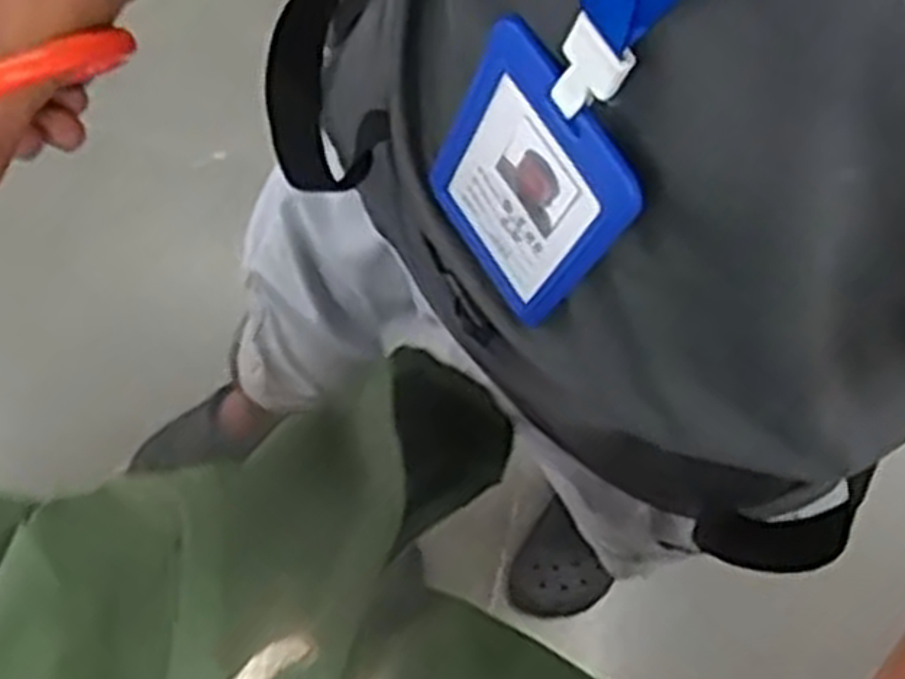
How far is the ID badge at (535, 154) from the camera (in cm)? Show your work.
Endpoints: (476, 69), (634, 220)
Real size ≈ 7.0 cm
Size in pixels = √((634 - 476)² + (220 - 69)²) = 219 px
Focal length ≈ 1150 px
Depth = focal length × real size / size in pixels = 1150 × 7.0 / 219 = 36.8 cm
